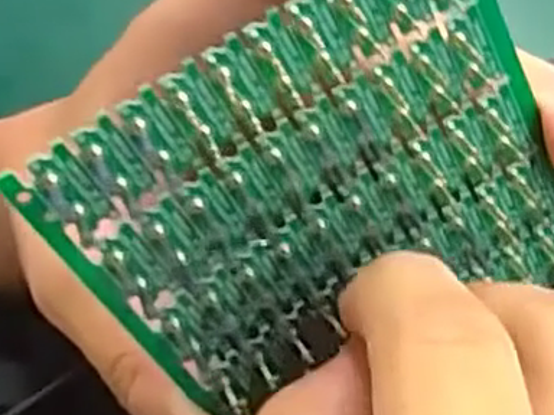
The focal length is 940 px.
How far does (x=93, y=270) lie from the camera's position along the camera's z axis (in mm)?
160

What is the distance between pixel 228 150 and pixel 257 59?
0.02m

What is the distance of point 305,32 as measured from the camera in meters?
0.15

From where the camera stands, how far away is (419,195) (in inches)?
6.86

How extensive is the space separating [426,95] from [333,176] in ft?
0.07

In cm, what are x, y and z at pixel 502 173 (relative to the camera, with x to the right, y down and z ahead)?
(4.3, -0.6, 17.8)

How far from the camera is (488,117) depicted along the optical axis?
0.556 ft

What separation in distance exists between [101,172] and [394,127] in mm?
49

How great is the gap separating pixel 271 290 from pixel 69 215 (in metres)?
0.04

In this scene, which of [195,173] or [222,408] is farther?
[222,408]

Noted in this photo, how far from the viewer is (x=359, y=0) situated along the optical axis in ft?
0.49

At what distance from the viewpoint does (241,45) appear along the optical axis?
0.15 m

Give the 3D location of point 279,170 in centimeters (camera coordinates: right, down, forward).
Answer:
(0.0, -0.6, 16.2)

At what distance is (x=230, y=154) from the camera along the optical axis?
6.19 inches

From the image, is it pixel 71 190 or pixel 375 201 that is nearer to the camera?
pixel 71 190

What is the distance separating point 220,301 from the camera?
0.17 metres

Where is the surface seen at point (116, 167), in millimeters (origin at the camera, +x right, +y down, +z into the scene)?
(-24, -6, 151)

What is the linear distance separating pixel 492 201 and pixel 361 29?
0.160 ft

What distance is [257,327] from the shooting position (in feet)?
0.58
